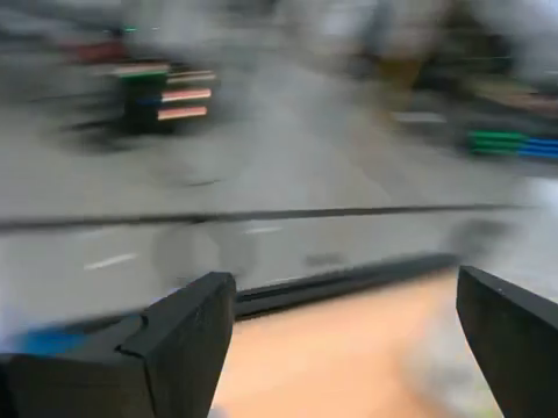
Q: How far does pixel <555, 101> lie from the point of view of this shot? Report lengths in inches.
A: Around 138.8 inches.
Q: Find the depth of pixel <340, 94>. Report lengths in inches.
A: Around 167.8 inches.
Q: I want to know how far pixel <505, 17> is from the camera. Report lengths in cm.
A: Around 352.3 centimetres.
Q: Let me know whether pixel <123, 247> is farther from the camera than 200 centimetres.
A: No.
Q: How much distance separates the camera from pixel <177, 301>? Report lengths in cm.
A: Around 8.2 centimetres.
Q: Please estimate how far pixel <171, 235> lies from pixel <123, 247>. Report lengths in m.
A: Around 0.205 metres.
